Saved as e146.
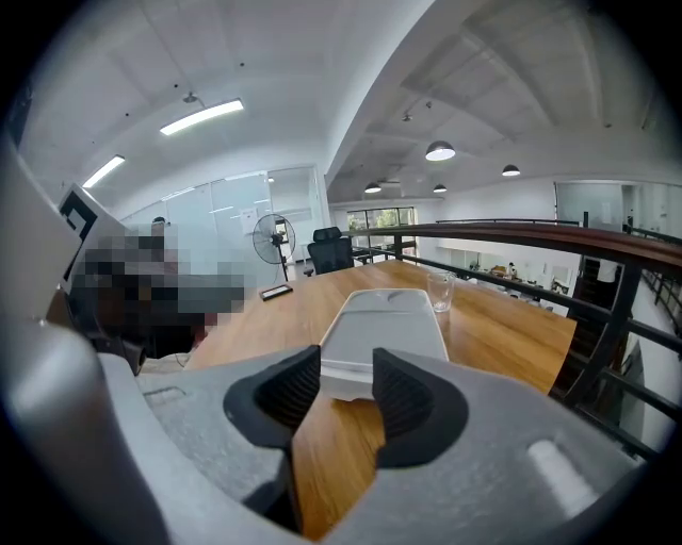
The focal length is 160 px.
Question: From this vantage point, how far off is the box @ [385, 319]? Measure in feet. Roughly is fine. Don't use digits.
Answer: One foot

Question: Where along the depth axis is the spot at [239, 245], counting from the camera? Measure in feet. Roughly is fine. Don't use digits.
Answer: Nine feet

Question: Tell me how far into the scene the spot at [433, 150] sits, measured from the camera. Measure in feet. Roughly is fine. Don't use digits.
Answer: Seven feet

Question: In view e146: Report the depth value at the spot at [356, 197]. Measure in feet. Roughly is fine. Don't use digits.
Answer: Seventeen feet

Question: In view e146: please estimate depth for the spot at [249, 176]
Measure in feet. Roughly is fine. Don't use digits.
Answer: Nine feet

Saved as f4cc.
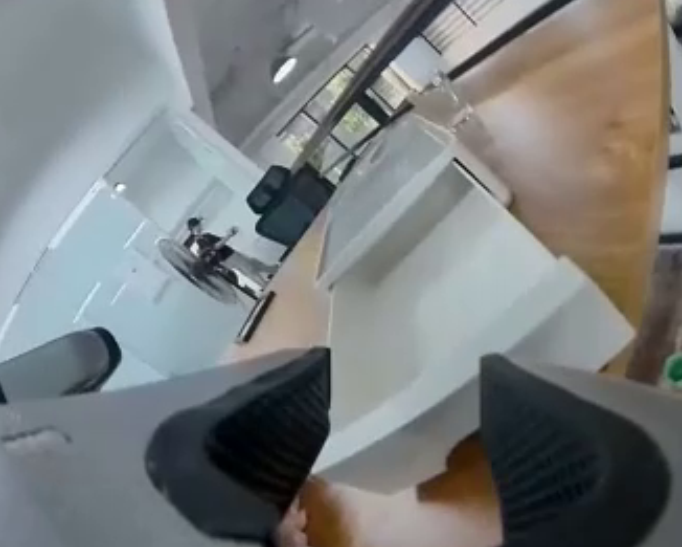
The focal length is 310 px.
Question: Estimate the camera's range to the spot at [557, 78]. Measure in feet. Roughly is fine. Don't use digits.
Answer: One foot

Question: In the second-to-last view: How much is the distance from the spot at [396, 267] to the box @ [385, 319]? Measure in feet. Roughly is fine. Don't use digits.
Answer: Two feet

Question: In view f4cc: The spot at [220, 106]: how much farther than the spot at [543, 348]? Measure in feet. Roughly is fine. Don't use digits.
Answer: Fifteen feet

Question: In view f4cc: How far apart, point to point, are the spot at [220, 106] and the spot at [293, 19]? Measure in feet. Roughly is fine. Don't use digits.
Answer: Seven feet

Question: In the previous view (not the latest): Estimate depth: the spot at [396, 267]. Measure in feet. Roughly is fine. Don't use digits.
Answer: Three feet

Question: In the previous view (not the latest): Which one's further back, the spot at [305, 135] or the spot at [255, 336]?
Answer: The spot at [305, 135]

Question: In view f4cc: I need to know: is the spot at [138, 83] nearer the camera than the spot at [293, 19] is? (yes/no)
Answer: Yes

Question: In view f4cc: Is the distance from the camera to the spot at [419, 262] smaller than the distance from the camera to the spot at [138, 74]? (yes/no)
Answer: Yes

